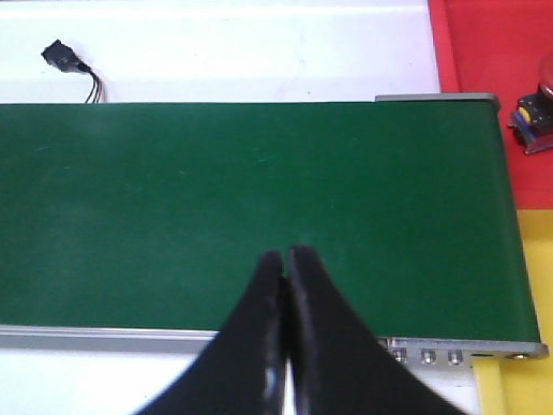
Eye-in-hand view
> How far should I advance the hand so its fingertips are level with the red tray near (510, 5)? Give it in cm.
About 36.6 centimeters.
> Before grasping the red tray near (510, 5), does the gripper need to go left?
No.
